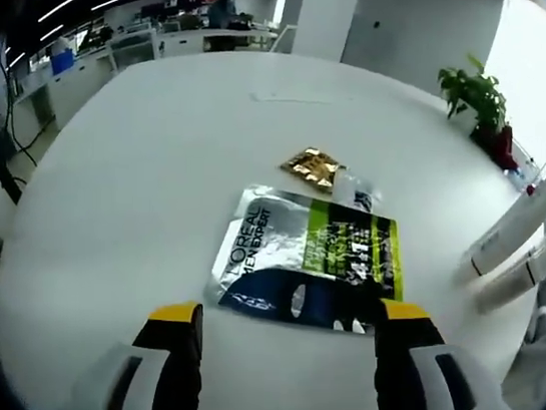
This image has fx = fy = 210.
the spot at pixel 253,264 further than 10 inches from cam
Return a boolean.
false
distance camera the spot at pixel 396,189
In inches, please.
Close to 9.5 inches.
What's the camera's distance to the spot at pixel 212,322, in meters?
About 0.125 meters.
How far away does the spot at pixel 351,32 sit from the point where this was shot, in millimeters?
Around 2373 millimeters.
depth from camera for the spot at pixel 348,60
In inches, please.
105.8 inches or so.
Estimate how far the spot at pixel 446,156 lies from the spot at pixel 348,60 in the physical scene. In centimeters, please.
Estimated: 331.5 centimeters.
